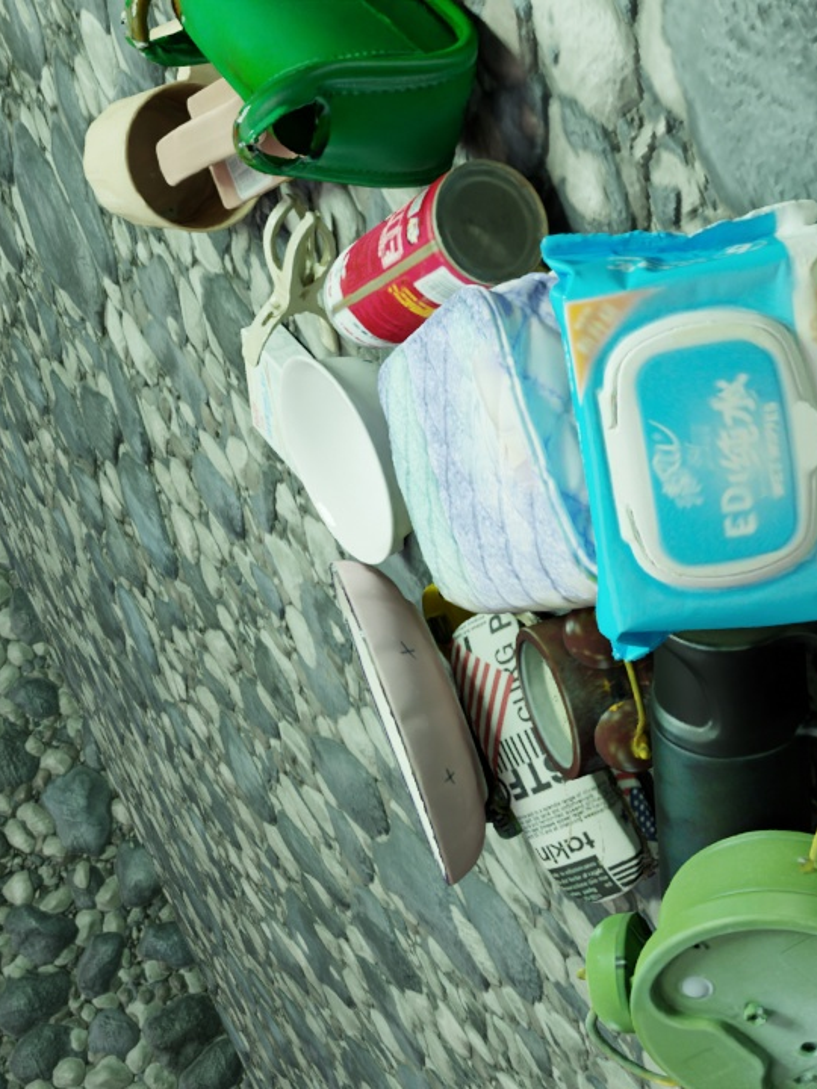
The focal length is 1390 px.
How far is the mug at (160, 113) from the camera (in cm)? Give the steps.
Edges: (180, 69), (220, 229)
Physical size ≈ 9.7 cm
Size in the image = √((220 - 180)² + (229 - 69)²) = 165 px
Depth = focal length × physical size / size in the image = 1390 × 9.7 / 165 = 81.7 cm
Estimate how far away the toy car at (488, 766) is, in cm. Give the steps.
Edges: (468, 713), (497, 836)
Physical size ≈ 7.6 cm
Size in the image = √((497 - 468)² + (836 - 713)²) = 126 px
Depth = focal length × physical size / size in the image = 1390 × 7.6 / 126 = 83.8 cm
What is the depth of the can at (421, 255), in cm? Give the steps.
Edges: (324, 311), (537, 194)
Physical size ≈ 10.8 cm
Size in the image = √((537 - 324)² + (311 - 194)²) = 243 px
Depth = focal length × physical size / size in the image = 1390 × 10.8 / 243 = 61.8 cm
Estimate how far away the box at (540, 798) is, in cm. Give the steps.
Edges: (465, 619), (621, 897)
Physical size ≈ 16.8 cm
Size in the image = √((621 - 465)² + (897 - 619)²) = 319 px
Depth = focal length × physical size / size in the image = 1390 × 16.8 / 319 = 73.2 cm
